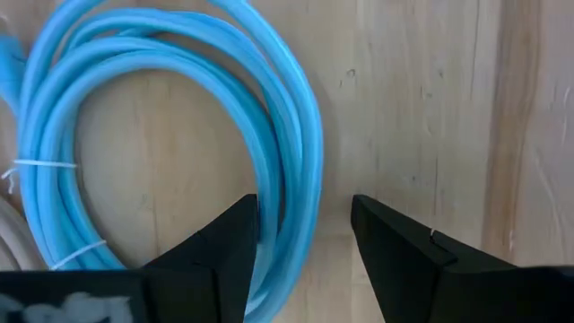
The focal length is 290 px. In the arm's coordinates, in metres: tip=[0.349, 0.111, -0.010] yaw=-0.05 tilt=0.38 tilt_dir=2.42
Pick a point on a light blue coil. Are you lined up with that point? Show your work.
Light blue coil: pixel (45, 90)
Going straight down, the gripper lands at: (314, 211)
Error right in the image ≈ -0.100 m
Error up in the image ≈ 0.044 m
Image right, in the arm's axes = (cos(yaw), sin(yaw)) = (cos(-0.05), sin(-0.05)) = (0.999, -0.050)
Image up, in the arm's axes = (-sin(yaw), cos(yaw)) = (0.050, 0.999)
Move = error right · image right + error up · image up = -0.100 · (0.999, -0.050) + 0.044 · (0.050, 0.999) = (-0.098, 0.049) m
New position = tip + move = (0.349, 0.111) + (-0.098, 0.049) = (0.251, 0.160) m
Distance to move = √((-0.098)² + 0.049²) = 0.110 m
Lined up (within 0.02 m)? 0.110 ≥ 0.02, so no
